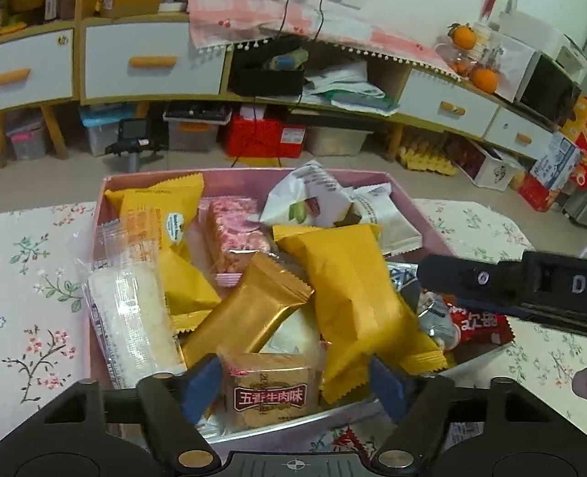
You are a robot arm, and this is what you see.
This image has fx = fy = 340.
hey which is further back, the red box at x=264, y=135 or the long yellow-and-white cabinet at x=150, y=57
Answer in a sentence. Of the red box at x=264, y=135 and the long yellow-and-white cabinet at x=150, y=57, the more remote from the camera is the red box.
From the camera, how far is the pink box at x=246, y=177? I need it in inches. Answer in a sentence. The picture puts the pink box at x=246, y=177 at a depth of 10.6 in.
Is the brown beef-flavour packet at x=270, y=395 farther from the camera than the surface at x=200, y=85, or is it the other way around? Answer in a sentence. Of the two, the brown beef-flavour packet at x=270, y=395 and the surface at x=200, y=85, the farther is the surface at x=200, y=85.
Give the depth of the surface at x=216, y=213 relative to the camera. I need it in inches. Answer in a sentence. The distance between the lens and the surface at x=216, y=213 is 9.5 in.
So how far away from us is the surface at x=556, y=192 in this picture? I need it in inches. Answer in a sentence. The distance from the camera to the surface at x=556, y=192 comes out to 52.7 in.
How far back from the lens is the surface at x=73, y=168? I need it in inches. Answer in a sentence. The camera is separated from the surface at x=73, y=168 by 31.7 in.
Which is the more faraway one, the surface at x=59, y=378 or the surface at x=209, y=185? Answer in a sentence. Between the surface at x=209, y=185 and the surface at x=59, y=378, the one that lies farther from the camera is the surface at x=209, y=185.
